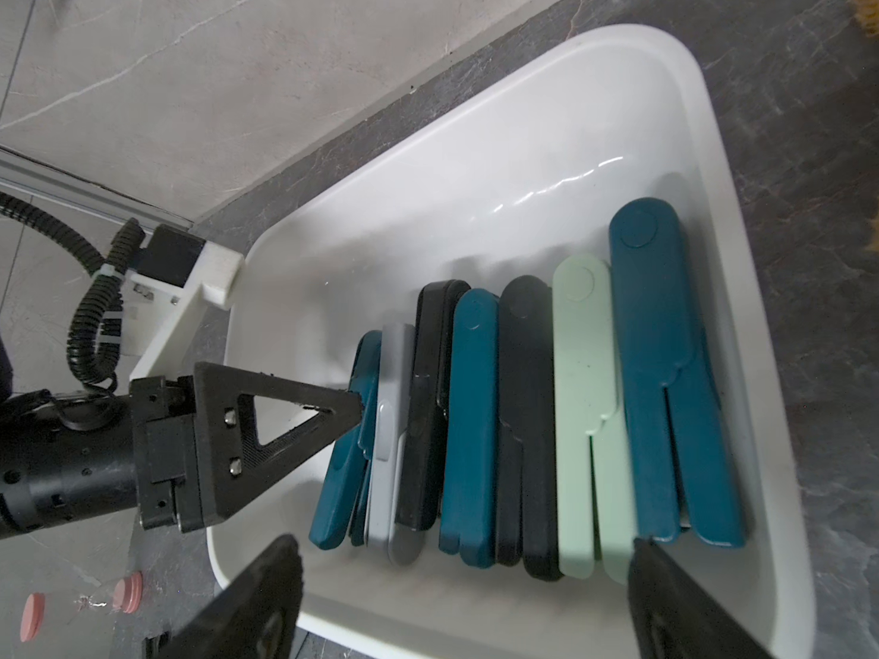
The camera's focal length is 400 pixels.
To touch the white storage box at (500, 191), the robot must shift its gripper 0.017 m to the right, 0.047 m up and 0.200 m forward.
